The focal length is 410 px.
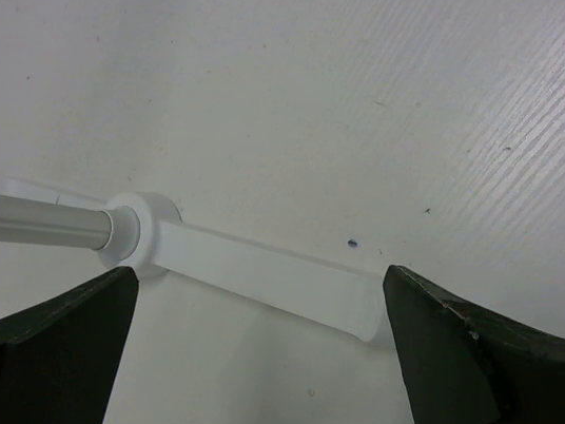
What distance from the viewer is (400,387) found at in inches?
7.78

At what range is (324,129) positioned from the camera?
0.232 metres

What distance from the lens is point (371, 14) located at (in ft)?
0.741

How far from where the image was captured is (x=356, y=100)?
225mm

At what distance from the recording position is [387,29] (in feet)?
0.723

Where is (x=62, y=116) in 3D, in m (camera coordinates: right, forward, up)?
(-0.191, 0.355, 0.083)

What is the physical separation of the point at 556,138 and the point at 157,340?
0.829 ft

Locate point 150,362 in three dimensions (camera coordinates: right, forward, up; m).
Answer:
(-0.091, 0.277, -0.102)

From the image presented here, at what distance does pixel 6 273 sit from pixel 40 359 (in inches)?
13.95

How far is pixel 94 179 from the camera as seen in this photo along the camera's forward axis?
1.070 ft

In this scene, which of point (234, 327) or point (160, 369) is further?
point (160, 369)

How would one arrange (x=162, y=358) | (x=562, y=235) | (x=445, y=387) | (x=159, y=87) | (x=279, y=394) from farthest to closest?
1. (x=159, y=87)
2. (x=162, y=358)
3. (x=279, y=394)
4. (x=562, y=235)
5. (x=445, y=387)

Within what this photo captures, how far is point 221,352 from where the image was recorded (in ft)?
0.818

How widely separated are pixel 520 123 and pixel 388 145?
5.9cm

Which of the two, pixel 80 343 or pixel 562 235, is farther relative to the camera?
pixel 562 235

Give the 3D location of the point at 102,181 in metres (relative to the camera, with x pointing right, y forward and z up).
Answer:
(-0.141, 0.321, 0.024)

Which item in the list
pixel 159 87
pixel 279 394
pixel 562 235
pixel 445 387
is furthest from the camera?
pixel 159 87

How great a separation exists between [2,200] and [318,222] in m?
0.159

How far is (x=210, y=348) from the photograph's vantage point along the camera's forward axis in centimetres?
25.4

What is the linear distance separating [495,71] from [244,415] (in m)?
0.223

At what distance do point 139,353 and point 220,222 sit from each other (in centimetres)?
11.3

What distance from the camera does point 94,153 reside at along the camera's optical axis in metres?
0.330

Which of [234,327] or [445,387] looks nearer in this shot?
[445,387]
